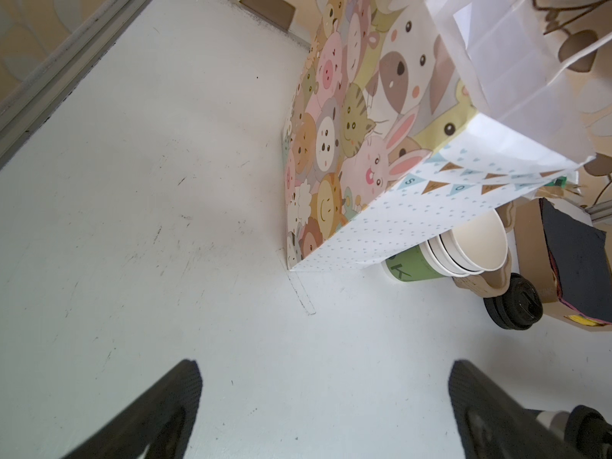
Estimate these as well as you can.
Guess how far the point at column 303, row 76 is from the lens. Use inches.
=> It's about 12.1 in away.
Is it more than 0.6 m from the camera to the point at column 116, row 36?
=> No.
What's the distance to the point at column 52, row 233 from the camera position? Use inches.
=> Roughly 10.8 in.
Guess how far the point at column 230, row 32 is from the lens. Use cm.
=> Roughly 43.8 cm.
